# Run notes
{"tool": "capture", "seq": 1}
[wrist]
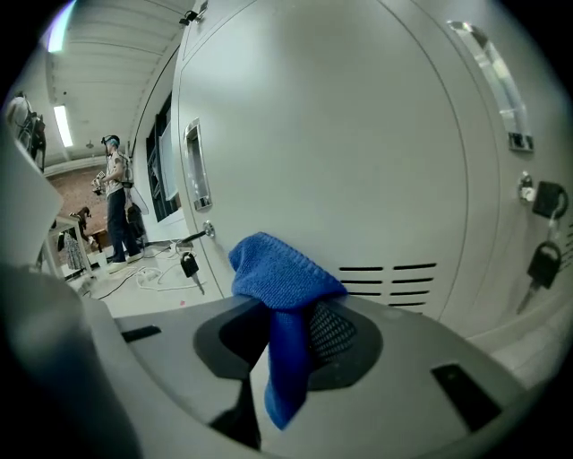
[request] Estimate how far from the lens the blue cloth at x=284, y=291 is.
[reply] 8.0cm.
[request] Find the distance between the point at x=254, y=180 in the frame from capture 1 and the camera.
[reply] 10.3cm.
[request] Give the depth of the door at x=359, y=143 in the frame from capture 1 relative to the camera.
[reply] 6.5cm.
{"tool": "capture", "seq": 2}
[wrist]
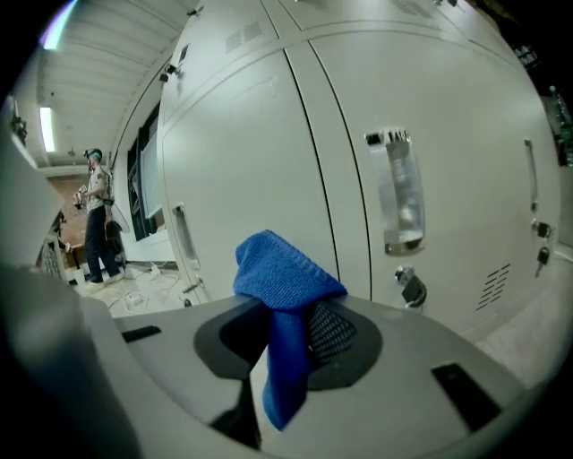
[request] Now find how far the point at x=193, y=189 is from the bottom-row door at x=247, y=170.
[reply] 10.1cm.
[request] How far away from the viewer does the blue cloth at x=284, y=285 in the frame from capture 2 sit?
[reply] 8.0cm.
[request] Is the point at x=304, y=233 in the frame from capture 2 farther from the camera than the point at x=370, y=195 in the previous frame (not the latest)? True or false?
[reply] True.
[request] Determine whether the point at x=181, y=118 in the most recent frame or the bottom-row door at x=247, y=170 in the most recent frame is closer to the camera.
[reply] The bottom-row door at x=247, y=170 in the most recent frame.
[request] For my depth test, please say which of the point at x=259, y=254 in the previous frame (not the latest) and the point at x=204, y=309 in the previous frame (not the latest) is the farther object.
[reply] The point at x=259, y=254 in the previous frame (not the latest).
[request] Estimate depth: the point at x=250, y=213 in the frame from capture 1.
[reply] 11.4cm.
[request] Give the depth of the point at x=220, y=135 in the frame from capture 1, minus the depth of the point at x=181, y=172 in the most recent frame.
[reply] -6.7cm.
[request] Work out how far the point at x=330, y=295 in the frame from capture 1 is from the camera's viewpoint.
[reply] 8.3cm.
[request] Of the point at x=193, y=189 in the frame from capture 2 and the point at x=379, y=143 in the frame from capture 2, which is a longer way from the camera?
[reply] The point at x=193, y=189 in the frame from capture 2.
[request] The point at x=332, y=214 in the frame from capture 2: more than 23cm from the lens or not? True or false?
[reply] False.
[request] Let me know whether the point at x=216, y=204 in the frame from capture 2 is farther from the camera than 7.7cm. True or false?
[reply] True.
